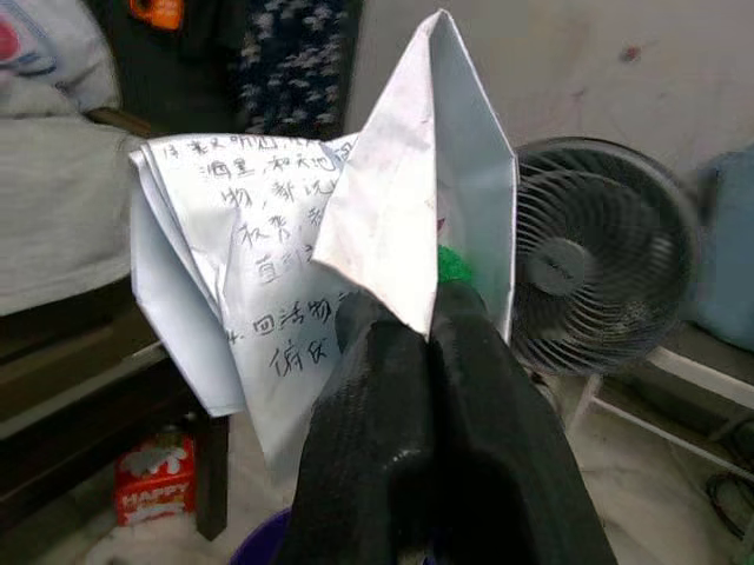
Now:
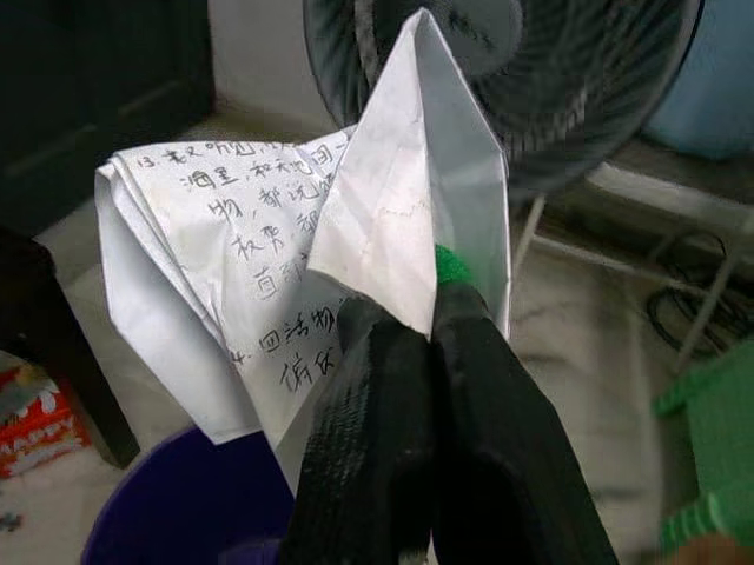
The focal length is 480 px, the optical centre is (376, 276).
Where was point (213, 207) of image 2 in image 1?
moved
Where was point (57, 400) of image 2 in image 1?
[180, 466]
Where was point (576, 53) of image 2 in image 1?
[629, 284]
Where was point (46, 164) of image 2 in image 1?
hidden
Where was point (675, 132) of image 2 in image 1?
[731, 327]
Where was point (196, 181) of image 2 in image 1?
moved
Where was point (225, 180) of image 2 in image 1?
moved
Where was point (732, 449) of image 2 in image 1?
out of view
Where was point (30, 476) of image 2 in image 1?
[138, 527]
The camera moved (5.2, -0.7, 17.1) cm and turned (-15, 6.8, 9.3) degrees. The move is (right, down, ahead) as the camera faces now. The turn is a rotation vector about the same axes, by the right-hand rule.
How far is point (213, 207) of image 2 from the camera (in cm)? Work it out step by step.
Match in image 1: it moved, so can't triangulate
Depth ~ 9.5 cm
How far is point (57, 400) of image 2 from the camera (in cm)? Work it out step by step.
Match in image 1: (180, 466)
Lens distortion: small
With the camera's turn undone = (180, 466) rotated by (15, -6.8, -9.3) degrees = (151, 370)
Disparity in x = 151 - 57 = 94 px
Pixels from centre = 151 - 376 = -225 px
Depth = (focal length * move right - pixels from centre * move ahead) / disparity = (480 * 5.2 - (-225) * 17.1) / 94 = (2496 - (-3847.5)) / 94 = 6343.5 / 94 = 67.5 cm
